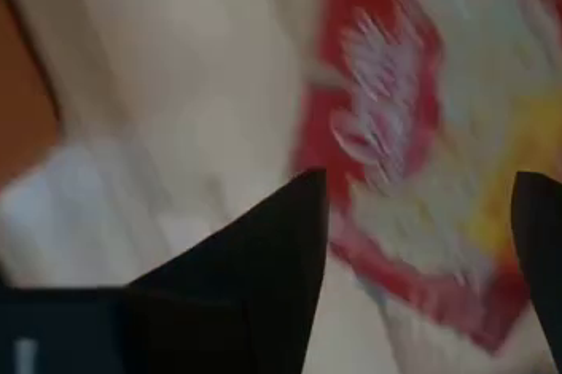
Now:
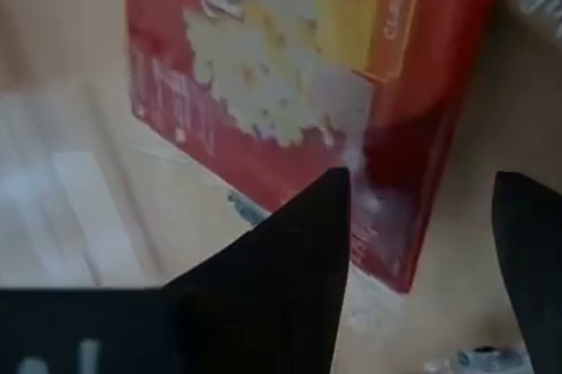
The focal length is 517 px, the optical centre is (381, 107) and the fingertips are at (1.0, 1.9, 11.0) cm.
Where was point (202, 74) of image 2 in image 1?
[360, 221]
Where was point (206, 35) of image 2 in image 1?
[369, 203]
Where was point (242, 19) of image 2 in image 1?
[402, 201]
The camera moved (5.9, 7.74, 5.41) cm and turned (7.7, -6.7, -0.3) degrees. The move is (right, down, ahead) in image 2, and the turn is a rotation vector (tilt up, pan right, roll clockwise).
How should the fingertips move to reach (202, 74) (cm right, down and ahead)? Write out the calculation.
In image 1: (360, 221)
Lens distortion: small
Without the rotation = (360, 221) rotated by (-7.7, 6.7, 0.3) degrees = (420, 297)
Parallax in y = 297 - 74 = 223 px
Pixels from centre = 297 - 107 = 190 px
Depth = (focal length * move down - pixels from centre * move ahead) / parallax = (517 * 7.74 - 190 * 5.41) / 223 = (4001.58 - 1027.9) / 223 = 2973.68 / 223 = 13.3 cm
Right of the camera = (x - centre x) * depth / focal length = (202 - 381) * 13.3 / 517 = -4.6 cm
Down from the camera = (y - centre y) * depth / focal length = (74 - 107) * 13.3 / 517 = -0.8 cm
From the fingertips = (right, down, depth) - fingertips = (-4.6, -0.8, 13.3) - (1.0, 1.9, 11.0) = (-5.6, -2.7, 2.3) cm
Between the fingers? no
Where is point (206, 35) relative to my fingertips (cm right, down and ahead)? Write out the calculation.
In image 1: (369, 203)
Lens distortion: small
Without the rotation = (369, 203) rotated by (-7.7, 6.7, 0.3) degrees = (430, 278)
Parallax in y = 278 - 35 = 243 px
Pixels from centre = 278 - 107 = 171 px
Depth = (focal length * move down - pixels from centre * move ahead) / parallax = (517 * 7.74 - 171 * 5.41) / 243 = (4001.58 - 925.11) / 243 = 3076.47 / 243 = 12.7 cm
Right of the camera = (x - centre x) * depth / focal length = (206 - 381) * 12.7 / 517 = -4.3 cm
Down from the camera = (y - centre y) * depth / focal length = (35 - 107) * 12.7 / 517 = -1.8 cm
From the fingertips = (right, down, depth) - fingertips = (-4.3, -1.8, 12.7) - (1.0, 1.9, 11.0) = (-5.3, -3.7, 1.7) cm
Between the fingers? no
